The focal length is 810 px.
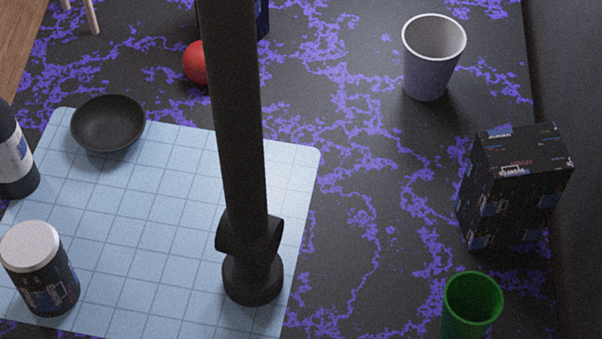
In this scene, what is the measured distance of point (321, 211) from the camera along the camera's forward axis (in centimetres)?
105.4

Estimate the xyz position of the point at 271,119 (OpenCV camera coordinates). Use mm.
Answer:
(-42, -70, 1141)

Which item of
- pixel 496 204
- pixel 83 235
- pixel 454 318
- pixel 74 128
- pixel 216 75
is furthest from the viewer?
pixel 74 128

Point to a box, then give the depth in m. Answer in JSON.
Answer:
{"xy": [512, 185], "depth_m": 0.905}

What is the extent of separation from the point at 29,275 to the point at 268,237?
0.259m

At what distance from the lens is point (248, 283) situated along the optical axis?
0.953m

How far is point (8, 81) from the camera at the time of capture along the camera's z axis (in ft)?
7.282

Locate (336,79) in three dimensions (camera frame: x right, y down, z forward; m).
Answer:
(0.052, -0.132, 1.186)

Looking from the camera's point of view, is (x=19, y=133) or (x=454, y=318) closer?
(x=454, y=318)

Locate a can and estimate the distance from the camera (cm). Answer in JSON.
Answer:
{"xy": [39, 268], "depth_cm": 86.9}

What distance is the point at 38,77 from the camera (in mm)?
1181

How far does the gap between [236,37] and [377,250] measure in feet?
1.572

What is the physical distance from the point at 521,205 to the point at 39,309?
22.51 inches

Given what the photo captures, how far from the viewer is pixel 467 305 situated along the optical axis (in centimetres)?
94.6

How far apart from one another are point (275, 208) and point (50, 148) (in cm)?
32.3

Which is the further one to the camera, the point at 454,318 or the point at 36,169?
the point at 36,169

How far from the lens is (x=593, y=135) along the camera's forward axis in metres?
0.979

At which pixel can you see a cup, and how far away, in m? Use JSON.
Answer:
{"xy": [469, 305], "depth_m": 0.945}

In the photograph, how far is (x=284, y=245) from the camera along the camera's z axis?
1.023 metres

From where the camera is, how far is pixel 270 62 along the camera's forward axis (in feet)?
3.949
